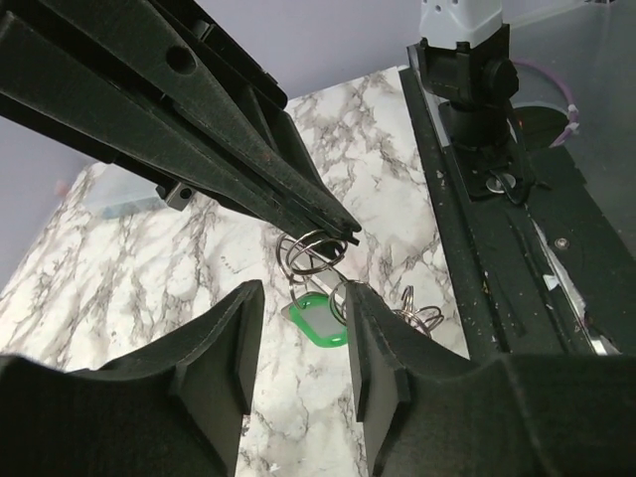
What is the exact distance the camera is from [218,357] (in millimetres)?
85

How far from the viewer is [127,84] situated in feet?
0.406

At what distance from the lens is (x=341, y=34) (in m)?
0.676

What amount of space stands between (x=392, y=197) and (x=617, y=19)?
1.419 ft

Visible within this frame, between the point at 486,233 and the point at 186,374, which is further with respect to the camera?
the point at 486,233

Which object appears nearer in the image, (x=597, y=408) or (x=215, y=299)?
(x=597, y=408)

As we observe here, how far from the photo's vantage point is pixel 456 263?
39.9 centimetres

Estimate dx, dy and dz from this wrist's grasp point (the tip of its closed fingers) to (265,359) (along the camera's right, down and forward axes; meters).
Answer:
(-0.050, 0.099, 0.247)

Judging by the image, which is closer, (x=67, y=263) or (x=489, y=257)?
(x=489, y=257)

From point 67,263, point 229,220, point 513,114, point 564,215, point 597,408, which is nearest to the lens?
point 597,408

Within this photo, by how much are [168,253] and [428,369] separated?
1.782 ft

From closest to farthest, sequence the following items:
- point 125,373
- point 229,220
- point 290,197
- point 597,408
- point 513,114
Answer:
point 597,408
point 125,373
point 290,197
point 513,114
point 229,220

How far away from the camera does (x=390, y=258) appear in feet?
1.391

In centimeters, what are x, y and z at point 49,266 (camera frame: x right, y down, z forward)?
(-45.7, 3.9, 64.7)

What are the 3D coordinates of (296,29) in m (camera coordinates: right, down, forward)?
(-0.043, -0.371, 0.670)

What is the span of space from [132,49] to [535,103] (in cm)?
52.7

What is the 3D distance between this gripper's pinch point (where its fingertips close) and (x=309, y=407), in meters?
0.237

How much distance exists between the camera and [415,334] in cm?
9.5

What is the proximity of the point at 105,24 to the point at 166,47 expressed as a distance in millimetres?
17

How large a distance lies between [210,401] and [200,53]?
0.413 ft

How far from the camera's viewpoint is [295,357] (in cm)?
38.6

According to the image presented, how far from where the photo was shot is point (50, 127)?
0.133 metres

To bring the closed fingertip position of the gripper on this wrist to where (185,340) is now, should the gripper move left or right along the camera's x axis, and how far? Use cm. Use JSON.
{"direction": "left", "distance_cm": 2.5}

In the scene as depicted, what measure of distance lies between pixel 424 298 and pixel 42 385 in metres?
0.368

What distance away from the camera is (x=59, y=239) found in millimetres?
692

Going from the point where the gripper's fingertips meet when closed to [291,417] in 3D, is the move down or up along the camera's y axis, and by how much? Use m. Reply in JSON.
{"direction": "down", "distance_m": 0.138}

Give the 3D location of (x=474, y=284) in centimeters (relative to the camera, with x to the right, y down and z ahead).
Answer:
(14.9, 4.0, 37.8)
